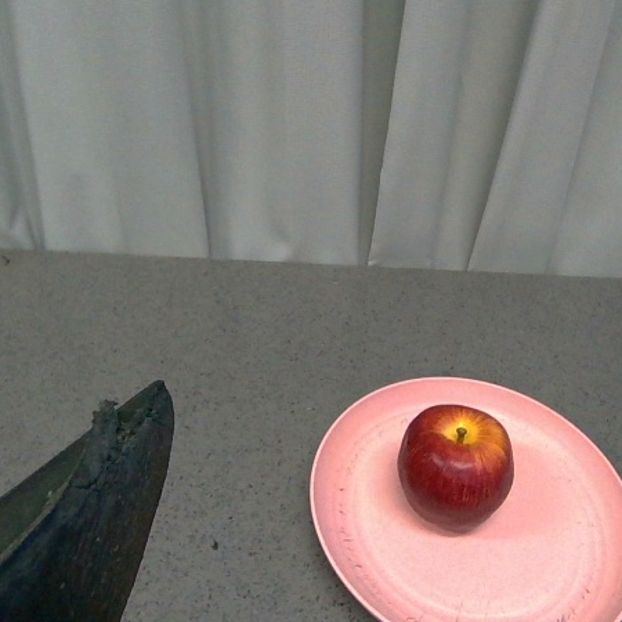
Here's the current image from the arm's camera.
In this shot, the vertical image direction of the apple with respect to the plate at (557, 553) is up.
Carrying the plate at (557, 553) to the apple means a horizontal move to the left in the frame.
